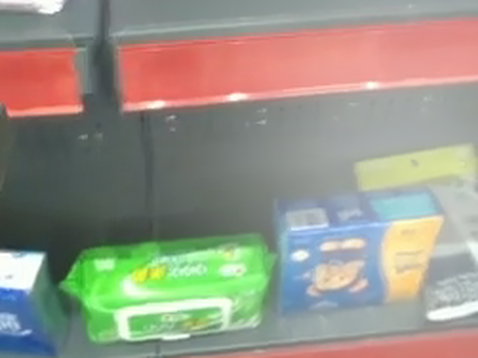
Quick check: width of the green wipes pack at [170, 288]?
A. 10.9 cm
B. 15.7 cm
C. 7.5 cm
A. 10.9 cm
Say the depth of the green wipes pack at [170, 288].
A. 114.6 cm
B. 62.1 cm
B. 62.1 cm
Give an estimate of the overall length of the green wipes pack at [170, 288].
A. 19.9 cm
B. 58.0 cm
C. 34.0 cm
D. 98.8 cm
A. 19.9 cm
